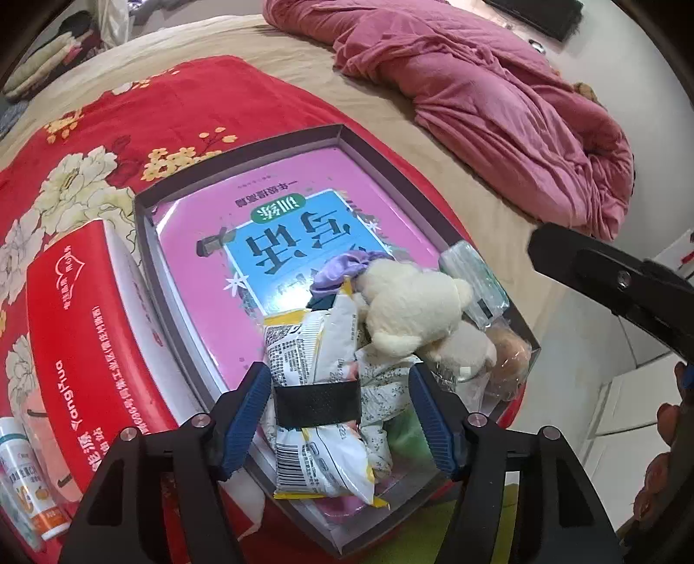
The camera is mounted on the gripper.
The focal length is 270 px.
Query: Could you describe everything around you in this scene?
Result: An open box with a dark rim sits on a red floral cloth, holding a pink and blue book, a cream plush toy and several wrapped packets. A red box with white lettering stands to the left, and a bunched pink blanket lies on a light-coloured surface behind. Your dark gripper fingers reach in from the bottom of the view, and part of a person's hand shows at the right edge.
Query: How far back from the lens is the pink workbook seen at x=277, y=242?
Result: The depth is 20.3 cm.
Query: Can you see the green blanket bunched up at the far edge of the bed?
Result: The blanket bunched up there is pink, not green.
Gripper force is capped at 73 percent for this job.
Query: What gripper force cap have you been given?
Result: 73 percent
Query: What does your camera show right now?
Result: It shows your gripper over an open box of packets, a plush toy and a book, set on a red floral cloth with a pink blanket nearby.
